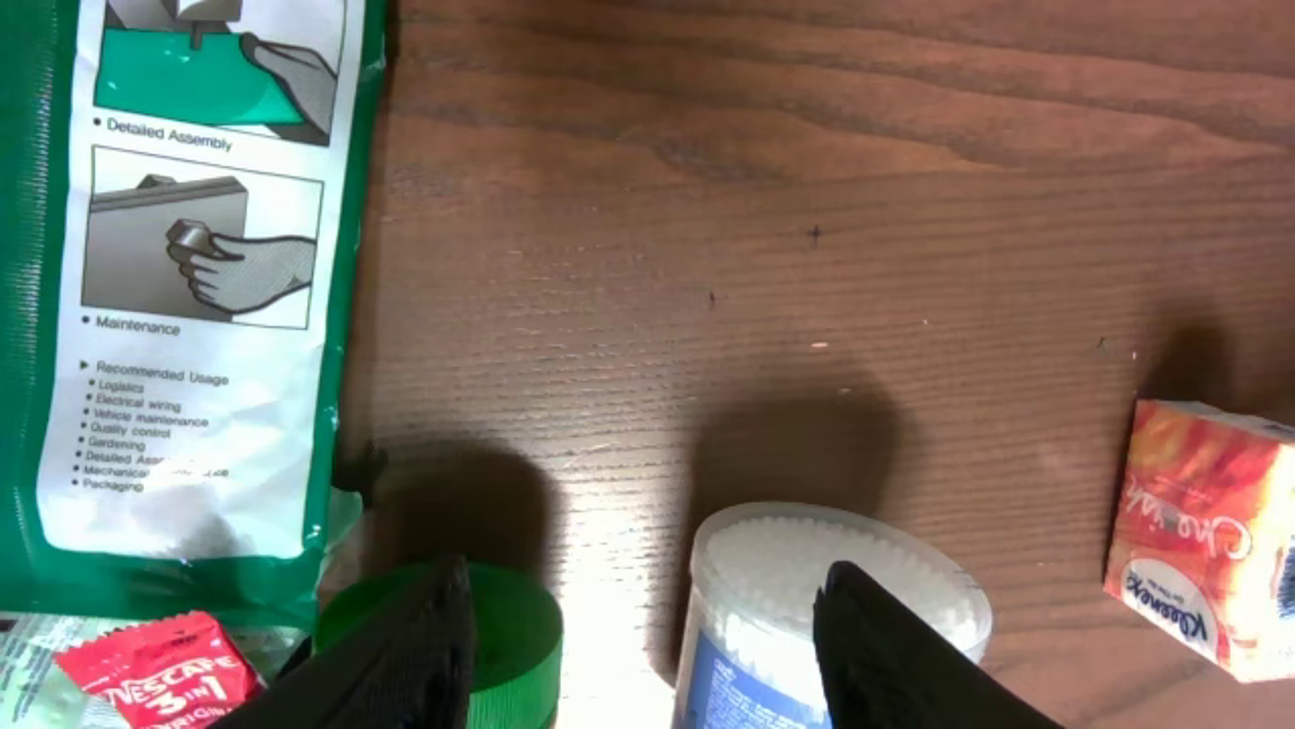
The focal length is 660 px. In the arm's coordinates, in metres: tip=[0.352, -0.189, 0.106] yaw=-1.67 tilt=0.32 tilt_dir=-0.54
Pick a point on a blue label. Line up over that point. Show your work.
Blue label: at (739, 689)
Going straight down, the gripper lands at: (599, 410)
Gap right in the picture ≈ 0.030 m
Gap up in the picture ≈ -0.056 m
Picture right, in the arm's axes = (cos(yaw), sin(yaw)) = (cos(-1.67), sin(-1.67)) = (-0.099, -0.995)
Picture up, in the arm's axes = (-sin(yaw), cos(yaw)) = (0.995, -0.099)
Move = gap right * picture right + gap up * picture up = 0.030 * (-0.099, -0.995) + (-0.056) * (0.995, -0.099) = (-0.059, -0.024) m
New position = tip + move = (0.352, -0.189) + (-0.059, -0.024) = (0.293, -0.213) m
Distance to move = sqrt((-0.059)^2 + (-0.024)^2) = 0.064 m
Lined up to begin with (within 0.02 m)? 0.064 >= 0.02, so no
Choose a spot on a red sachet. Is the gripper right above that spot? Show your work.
Red sachet: at (164, 667)
Going straight down, the gripper lands at: (599, 410)
Gap right in the picture ≈ -0.110 m
Gap up in the picture ≈ -0.052 m
Picture right, in the arm's axes = (cos(yaw), sin(yaw)) = (cos(-1.67), sin(-1.67)) = (-0.099, -0.995)
Picture up, in the arm's axes = (-sin(yaw), cos(yaw)) = (0.995, -0.099)
Move = gap right * picture right + gap up * picture up = -0.110 * (-0.099, -0.995) + (-0.052) * (0.995, -0.099) = (-0.041, 0.115) m
New position = tip + move = (0.352, -0.189) + (-0.041, 0.115) = (0.311, -0.074) m
Distance to move = sqrt((-0.041)^2 + 0.115^2) = 0.122 m
Lined up (within 0.02 m)? 0.122 >= 0.02, so no
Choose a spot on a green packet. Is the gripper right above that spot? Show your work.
Green packet: at (191, 104)
Going straight down, the gripper lands at: (599, 410)
Gap right in the picture ≈ -0.101 m
Gap up in the picture ≈ 0.084 m
Picture right, in the arm's axes = (cos(yaw), sin(yaw)) = (cos(-1.67), sin(-1.67)) = (-0.099, -0.995)
Picture up, in the arm's axes = (-sin(yaw), cos(yaw)) = (0.995, -0.099)
Move = gap right * picture right + gap up * picture up = -0.101 * (-0.099, -0.995) + 0.084 * (0.995, -0.099) = (0.094, 0.092) m
New position = tip + move = (0.352, -0.189) + (0.094, 0.092) = (0.446, -0.097) m
Distance to move = sqrt(0.094^2 + 0.092^2) = 0.132 m
Lined up (within 0.02 m)? 0.132 >= 0.02, so no
